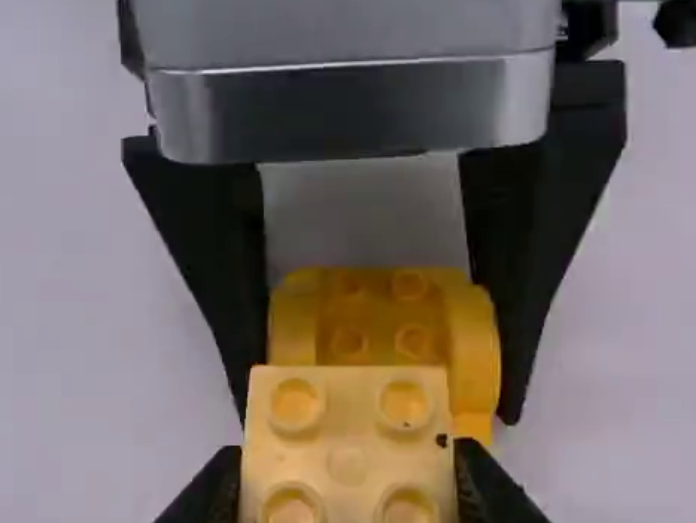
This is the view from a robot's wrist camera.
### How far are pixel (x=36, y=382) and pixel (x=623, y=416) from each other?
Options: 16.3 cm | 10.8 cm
16.3 cm

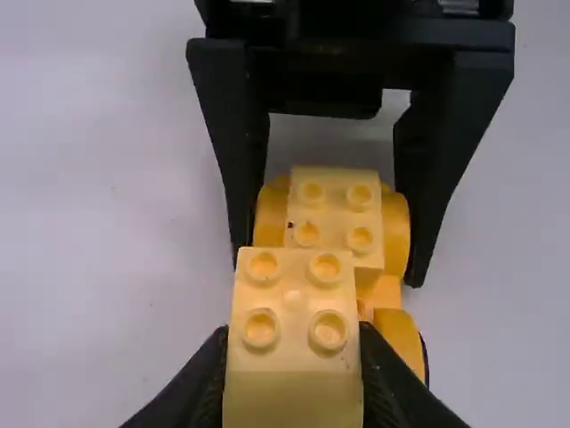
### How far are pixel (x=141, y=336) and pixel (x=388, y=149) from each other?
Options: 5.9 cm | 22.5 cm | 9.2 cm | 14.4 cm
14.4 cm

